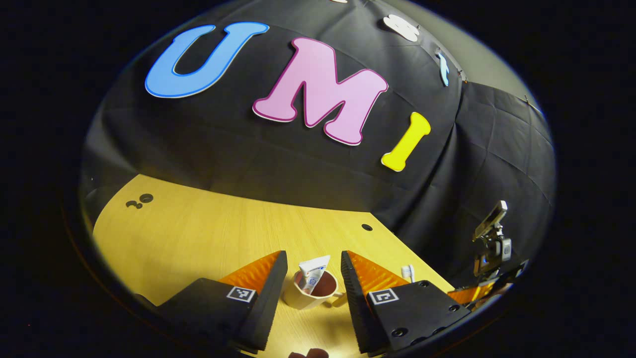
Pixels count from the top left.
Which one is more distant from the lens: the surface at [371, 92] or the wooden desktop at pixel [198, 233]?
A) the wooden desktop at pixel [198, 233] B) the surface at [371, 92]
B

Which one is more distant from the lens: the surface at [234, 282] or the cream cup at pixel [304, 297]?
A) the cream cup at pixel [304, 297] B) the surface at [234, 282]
A

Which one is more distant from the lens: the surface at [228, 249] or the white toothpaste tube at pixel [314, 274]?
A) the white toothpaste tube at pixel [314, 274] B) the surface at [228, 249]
B

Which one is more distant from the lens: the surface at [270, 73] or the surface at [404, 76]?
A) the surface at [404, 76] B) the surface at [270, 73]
A

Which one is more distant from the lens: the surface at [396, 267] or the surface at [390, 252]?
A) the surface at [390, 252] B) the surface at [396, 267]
A

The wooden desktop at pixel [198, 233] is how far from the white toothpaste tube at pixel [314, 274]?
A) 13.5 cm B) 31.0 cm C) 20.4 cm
B

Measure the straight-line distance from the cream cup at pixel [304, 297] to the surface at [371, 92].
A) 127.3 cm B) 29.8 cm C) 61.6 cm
C

